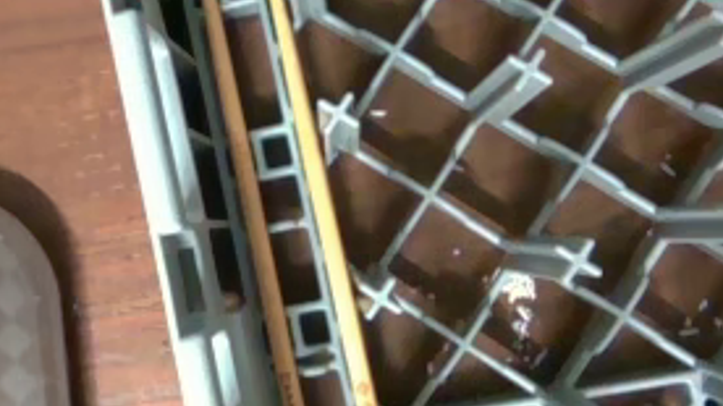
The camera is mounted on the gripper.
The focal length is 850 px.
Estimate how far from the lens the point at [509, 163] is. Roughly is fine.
~33 cm
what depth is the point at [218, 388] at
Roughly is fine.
~24 cm
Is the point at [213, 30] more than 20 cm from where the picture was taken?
yes
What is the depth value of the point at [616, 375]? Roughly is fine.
~32 cm
